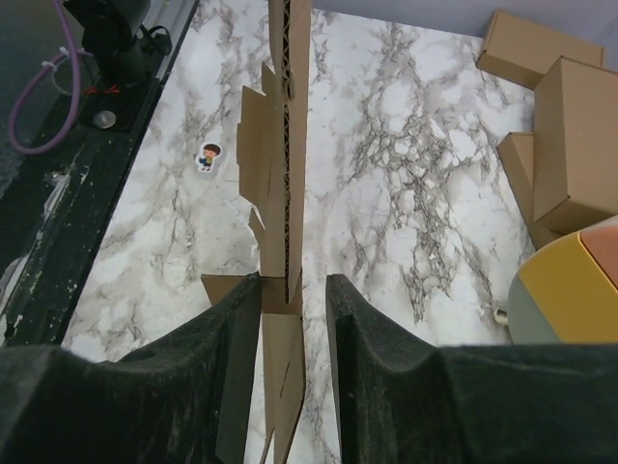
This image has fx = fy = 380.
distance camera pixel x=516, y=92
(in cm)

63.8 cm

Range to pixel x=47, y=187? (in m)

0.465 m

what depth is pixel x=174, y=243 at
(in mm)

452 mm

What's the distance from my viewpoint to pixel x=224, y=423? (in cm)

8.2 cm

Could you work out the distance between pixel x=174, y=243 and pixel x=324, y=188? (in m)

0.204 m

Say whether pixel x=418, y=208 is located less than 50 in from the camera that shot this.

yes

